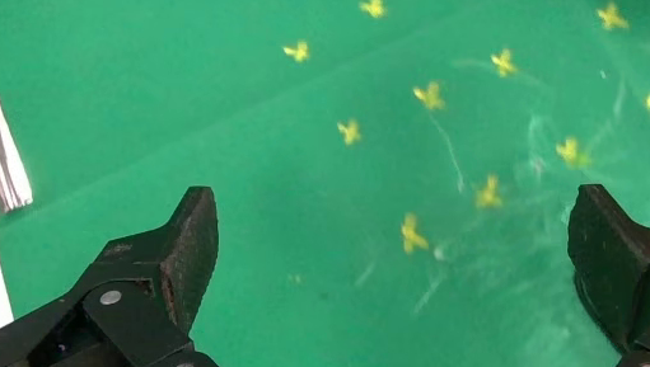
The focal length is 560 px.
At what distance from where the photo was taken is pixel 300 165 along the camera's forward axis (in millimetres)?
291

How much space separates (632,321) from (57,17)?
335 mm

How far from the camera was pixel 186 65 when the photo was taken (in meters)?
0.314

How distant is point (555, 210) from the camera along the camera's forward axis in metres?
0.265

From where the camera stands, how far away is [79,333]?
102 millimetres

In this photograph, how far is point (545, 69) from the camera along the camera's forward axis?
283 mm

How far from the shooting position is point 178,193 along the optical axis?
0.971 feet

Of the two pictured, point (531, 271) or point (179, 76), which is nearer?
point (531, 271)

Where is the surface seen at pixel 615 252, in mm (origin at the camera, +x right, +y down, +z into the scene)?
(65, 15, 120)

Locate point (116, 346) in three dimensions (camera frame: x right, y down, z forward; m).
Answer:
(-0.033, 0.026, 0.090)

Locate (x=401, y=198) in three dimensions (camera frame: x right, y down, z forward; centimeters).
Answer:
(3.9, 0.8, 27.9)

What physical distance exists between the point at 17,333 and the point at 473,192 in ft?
0.716

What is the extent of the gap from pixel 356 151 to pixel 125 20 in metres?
0.157

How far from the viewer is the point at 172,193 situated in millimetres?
296

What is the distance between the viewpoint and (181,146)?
11.92 inches

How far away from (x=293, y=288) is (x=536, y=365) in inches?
4.72

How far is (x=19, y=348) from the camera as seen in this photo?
9.3cm

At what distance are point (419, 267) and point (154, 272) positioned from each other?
18.0 cm

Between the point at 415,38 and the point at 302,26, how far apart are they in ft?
0.209
